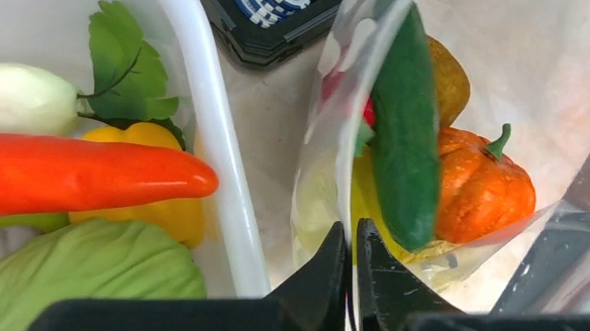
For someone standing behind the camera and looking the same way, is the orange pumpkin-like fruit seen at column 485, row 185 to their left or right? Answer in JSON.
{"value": "right"}
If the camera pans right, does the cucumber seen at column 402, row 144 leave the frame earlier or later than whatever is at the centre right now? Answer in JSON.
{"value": "later"}
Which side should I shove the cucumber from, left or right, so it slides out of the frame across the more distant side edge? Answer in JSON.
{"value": "right"}
